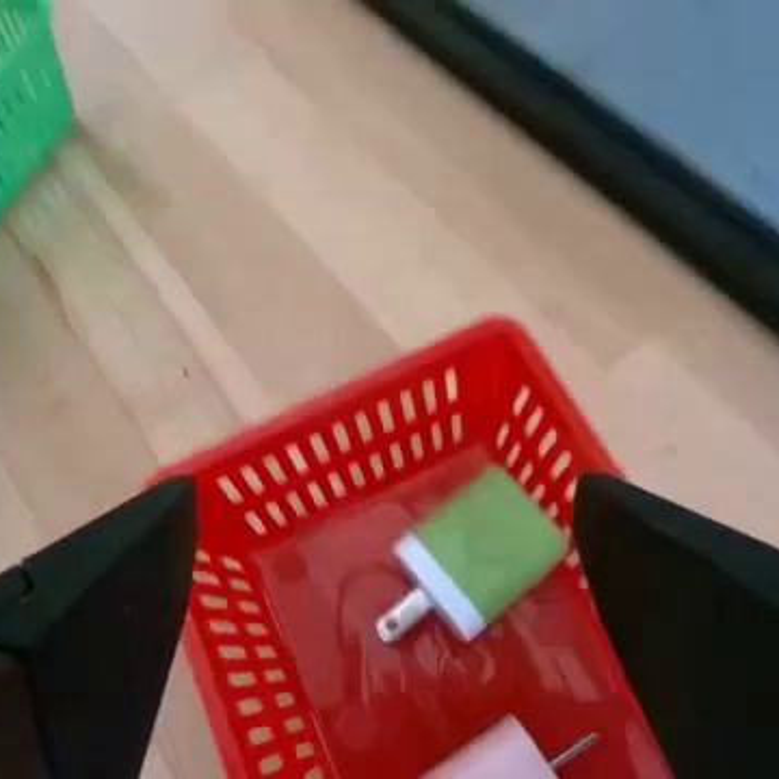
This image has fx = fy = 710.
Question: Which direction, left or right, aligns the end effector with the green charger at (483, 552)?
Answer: Right.

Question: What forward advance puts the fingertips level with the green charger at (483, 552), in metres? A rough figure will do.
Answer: ~0.07 metres.

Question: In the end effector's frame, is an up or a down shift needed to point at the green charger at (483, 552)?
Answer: Down.

